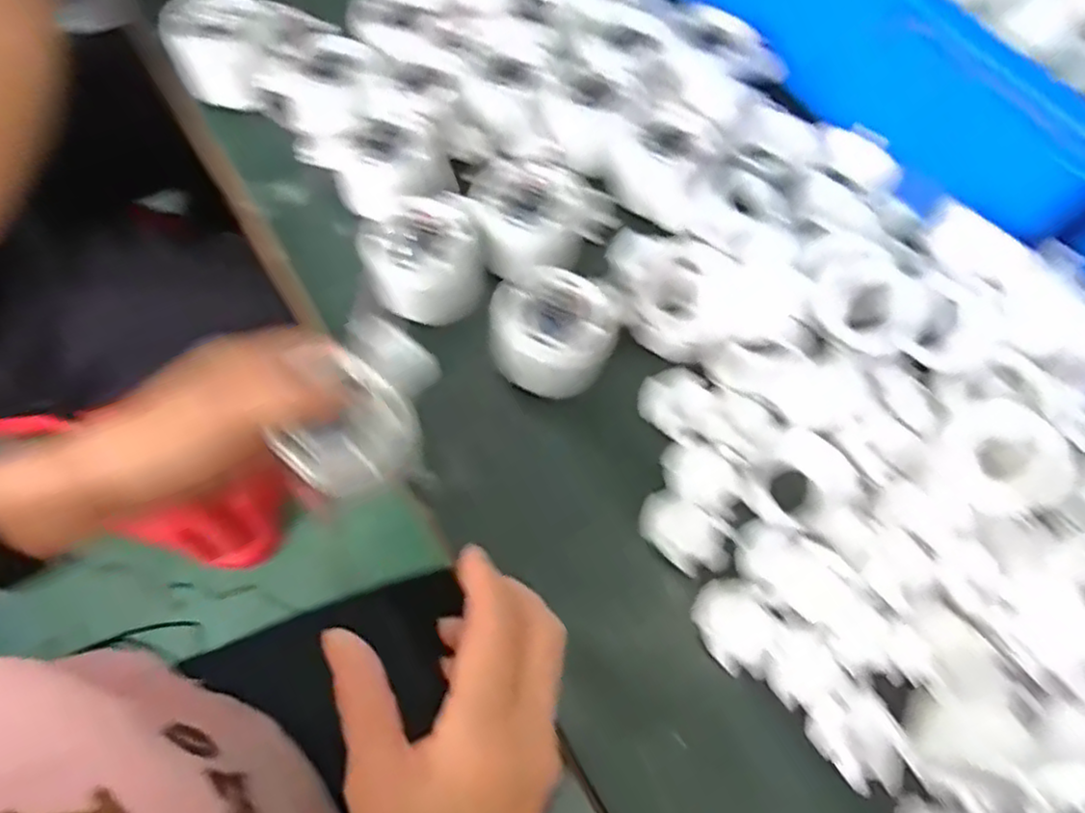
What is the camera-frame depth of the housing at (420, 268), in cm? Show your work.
Edges: (421, 197), (422, 325)
Real span across the line of sight ≈ 7.8 cm
Span in pixels = √((422 − 421)² + (325 − 197)²) = 128 px
Focal length ≈ 690 px
Distance from the camera = focal length × real span ÷ span in pixels = 690 × 7.8 ÷ 128 = 42.0 cm
